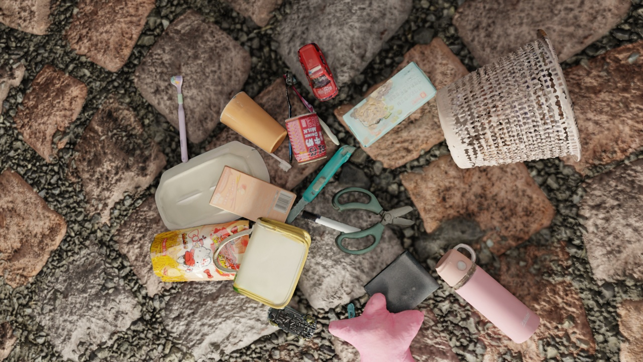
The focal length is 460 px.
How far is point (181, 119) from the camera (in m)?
0.98
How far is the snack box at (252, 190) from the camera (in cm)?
93.4
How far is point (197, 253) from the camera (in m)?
0.94
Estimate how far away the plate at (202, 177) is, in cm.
98.0
